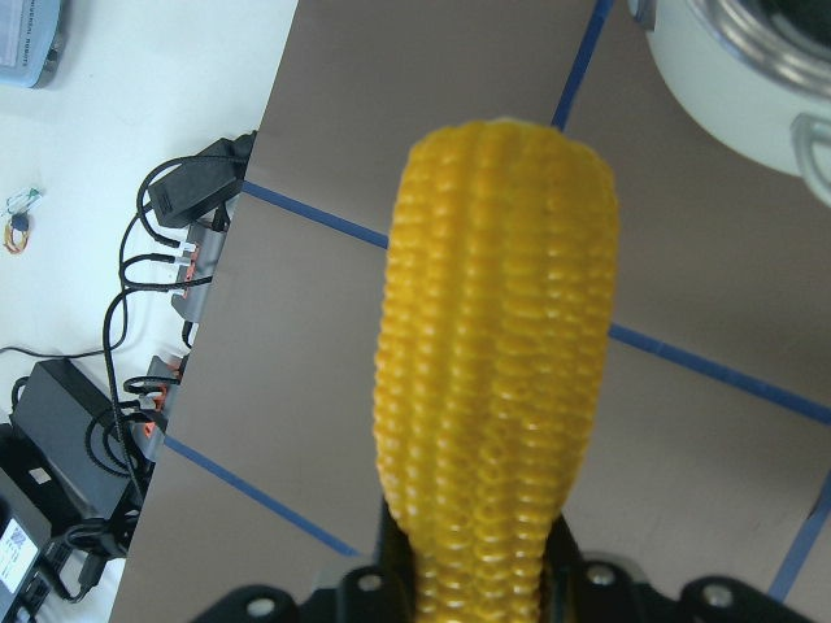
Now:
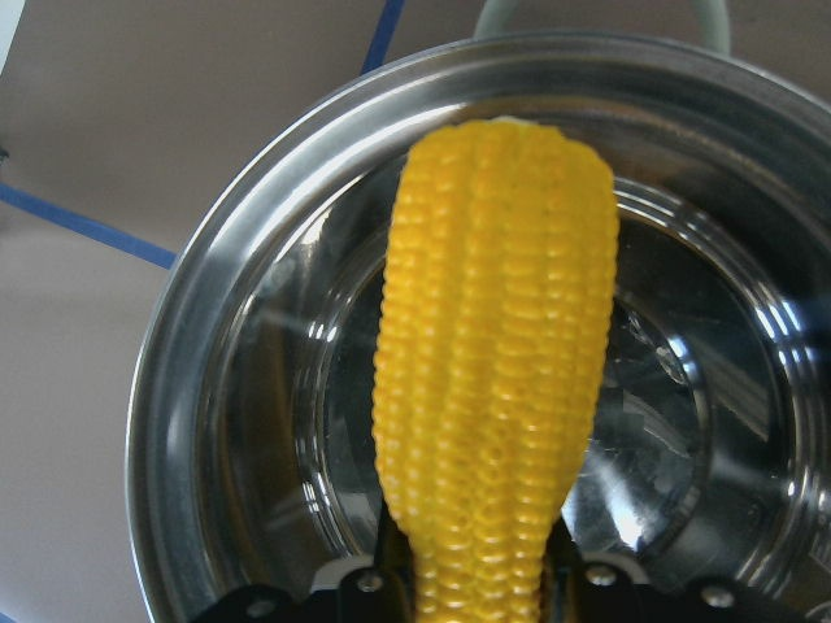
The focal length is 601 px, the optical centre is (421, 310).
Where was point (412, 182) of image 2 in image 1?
moved
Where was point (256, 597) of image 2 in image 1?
on the gripper
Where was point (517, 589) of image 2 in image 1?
moved
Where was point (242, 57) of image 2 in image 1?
out of view
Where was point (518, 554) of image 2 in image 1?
moved
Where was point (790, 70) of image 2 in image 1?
out of view
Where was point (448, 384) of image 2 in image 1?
moved
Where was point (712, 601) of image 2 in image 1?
on the gripper
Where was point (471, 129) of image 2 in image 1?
moved
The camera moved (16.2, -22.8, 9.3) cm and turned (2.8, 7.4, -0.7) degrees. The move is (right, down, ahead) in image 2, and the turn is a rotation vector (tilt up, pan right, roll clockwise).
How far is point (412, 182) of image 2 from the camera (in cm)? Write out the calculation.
Same point in image 1: it moved, so can't triangulate
Estimated depth: about 13.7 cm
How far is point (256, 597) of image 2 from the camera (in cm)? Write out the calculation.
Same point in image 1: it moves with the camera, so can't triangulate
Estimated depth: about 10.5 cm
